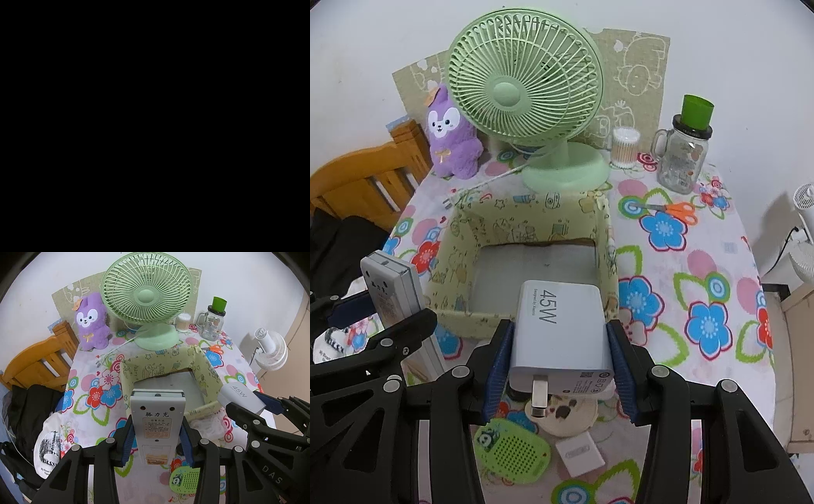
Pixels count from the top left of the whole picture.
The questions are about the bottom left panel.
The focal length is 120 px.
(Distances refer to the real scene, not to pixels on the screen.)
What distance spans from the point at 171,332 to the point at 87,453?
1.511ft

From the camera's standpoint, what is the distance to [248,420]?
85 millimetres

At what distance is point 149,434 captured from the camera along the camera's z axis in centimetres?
10.6

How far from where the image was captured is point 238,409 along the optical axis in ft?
0.33

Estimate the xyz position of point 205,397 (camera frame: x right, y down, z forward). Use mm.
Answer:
(122, 24, 275)

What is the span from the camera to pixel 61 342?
0.37 meters

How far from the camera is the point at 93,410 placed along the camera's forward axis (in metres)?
0.29

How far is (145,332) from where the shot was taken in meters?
0.41

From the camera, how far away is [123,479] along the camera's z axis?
0.21m

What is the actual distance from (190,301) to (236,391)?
469 millimetres

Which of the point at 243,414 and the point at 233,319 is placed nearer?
the point at 243,414

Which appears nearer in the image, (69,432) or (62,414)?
(69,432)

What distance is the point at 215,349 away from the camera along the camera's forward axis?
41.0cm

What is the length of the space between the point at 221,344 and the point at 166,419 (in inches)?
18.71

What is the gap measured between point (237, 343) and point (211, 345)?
44.6 centimetres

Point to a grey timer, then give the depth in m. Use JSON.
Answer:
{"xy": [157, 422], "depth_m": 0.100}

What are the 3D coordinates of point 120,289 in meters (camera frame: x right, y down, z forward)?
(-0.075, -0.206, 0.178)

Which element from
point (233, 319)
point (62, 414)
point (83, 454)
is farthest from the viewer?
point (233, 319)
